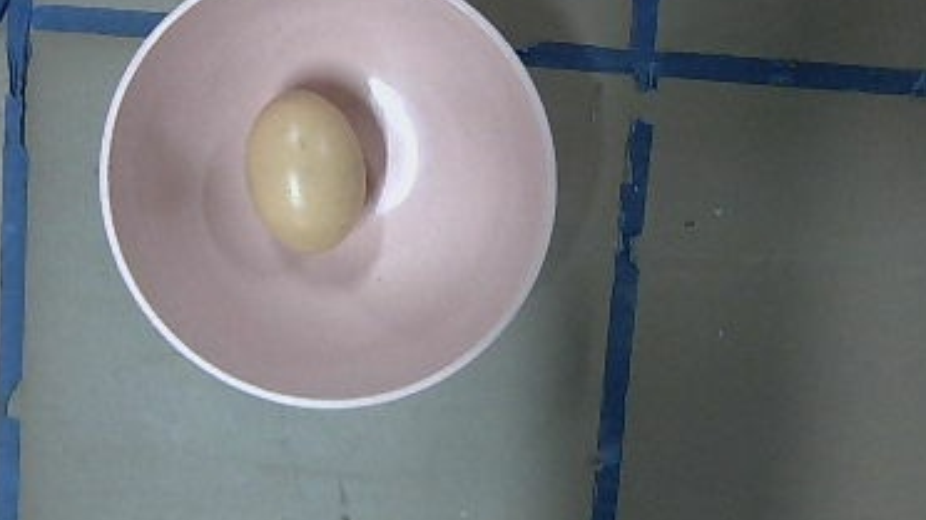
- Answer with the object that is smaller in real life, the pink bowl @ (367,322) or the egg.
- the egg
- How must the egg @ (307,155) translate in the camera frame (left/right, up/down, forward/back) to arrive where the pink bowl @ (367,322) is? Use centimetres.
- right 2 cm, down 6 cm, forward 2 cm
